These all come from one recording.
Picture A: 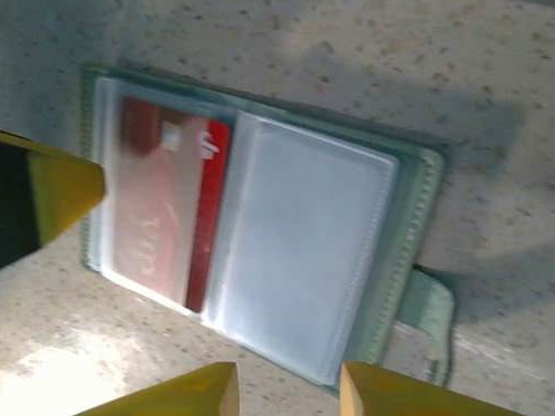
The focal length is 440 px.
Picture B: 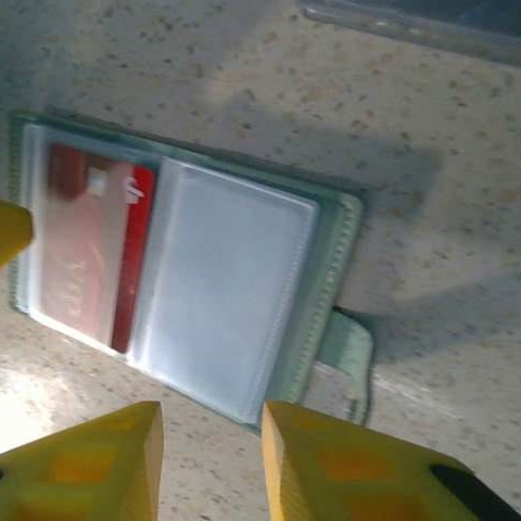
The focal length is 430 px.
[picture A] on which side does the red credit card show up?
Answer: left
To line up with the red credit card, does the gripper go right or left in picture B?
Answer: left
